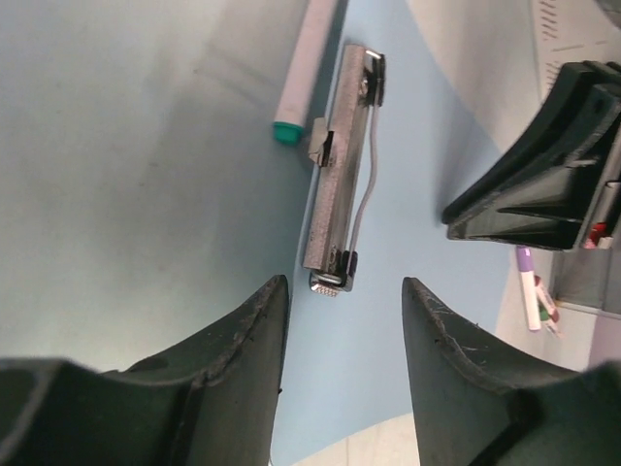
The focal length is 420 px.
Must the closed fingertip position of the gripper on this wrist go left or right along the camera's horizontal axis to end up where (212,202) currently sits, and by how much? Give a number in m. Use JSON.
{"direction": "left", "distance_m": 0.051}

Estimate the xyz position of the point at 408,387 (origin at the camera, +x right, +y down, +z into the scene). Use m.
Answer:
(0.068, 0.107, 0.283)

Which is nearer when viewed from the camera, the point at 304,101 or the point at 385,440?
the point at 304,101

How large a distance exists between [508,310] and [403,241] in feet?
0.700

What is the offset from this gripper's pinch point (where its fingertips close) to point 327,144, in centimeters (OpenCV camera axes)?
(-0.6, -5.5, 2.5)

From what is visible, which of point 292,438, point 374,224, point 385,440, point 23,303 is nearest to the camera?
point 23,303

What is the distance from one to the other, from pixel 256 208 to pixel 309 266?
0.111 feet

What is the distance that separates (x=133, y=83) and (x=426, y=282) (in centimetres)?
21.5

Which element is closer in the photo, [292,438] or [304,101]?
[304,101]

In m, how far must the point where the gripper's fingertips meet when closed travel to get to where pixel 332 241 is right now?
0.031

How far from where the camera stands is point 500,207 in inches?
9.69

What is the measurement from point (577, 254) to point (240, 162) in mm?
463

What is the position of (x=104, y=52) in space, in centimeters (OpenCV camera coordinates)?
(-6.3, -5.6, 13.6)

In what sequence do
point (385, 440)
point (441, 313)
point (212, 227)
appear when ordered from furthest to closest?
point (385, 440) > point (212, 227) > point (441, 313)

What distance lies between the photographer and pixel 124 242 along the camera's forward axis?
146mm

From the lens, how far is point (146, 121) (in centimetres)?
14.7

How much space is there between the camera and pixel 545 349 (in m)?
0.508

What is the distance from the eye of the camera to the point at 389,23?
0.743 ft

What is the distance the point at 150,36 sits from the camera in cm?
14.4

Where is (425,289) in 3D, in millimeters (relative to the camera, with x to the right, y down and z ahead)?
(35, 17, 122)

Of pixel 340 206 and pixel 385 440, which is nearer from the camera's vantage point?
pixel 340 206

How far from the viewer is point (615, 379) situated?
3.1 centimetres

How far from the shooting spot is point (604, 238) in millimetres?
235

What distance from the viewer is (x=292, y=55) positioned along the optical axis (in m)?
0.184

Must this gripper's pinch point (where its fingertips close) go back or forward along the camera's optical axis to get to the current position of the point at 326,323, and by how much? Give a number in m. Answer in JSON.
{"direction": "forward", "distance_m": 0.070}

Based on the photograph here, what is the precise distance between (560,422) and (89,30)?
153 millimetres

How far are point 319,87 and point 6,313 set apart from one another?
0.476 ft
